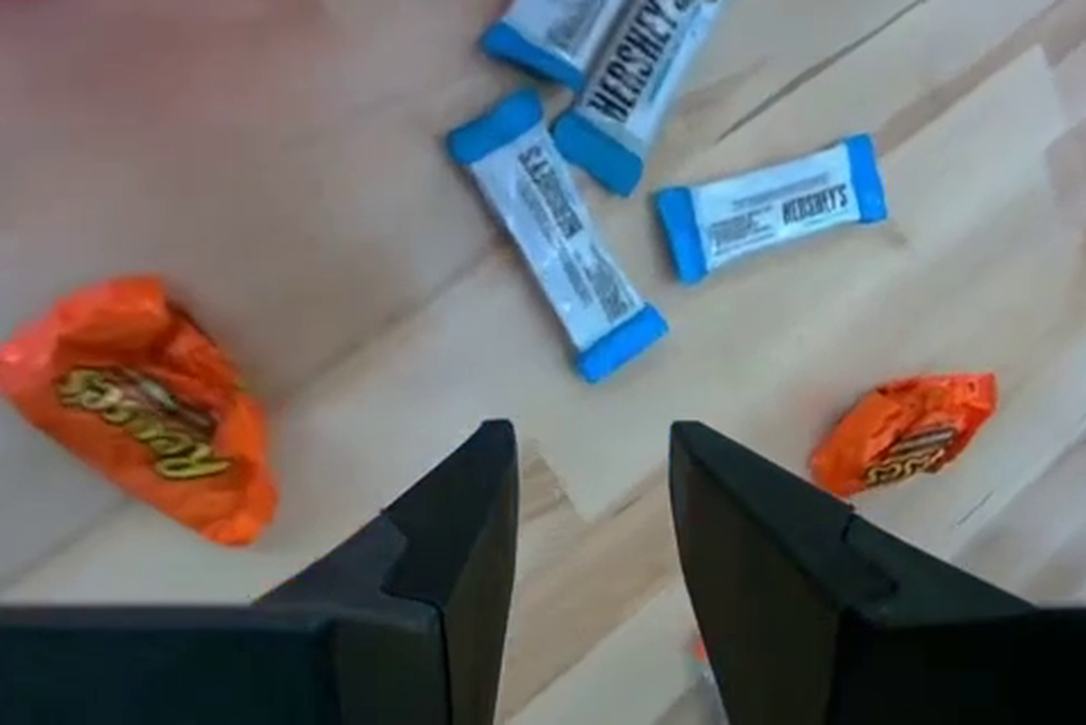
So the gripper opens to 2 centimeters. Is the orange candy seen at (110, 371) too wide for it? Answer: Yes
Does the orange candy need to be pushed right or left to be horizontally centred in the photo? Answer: right
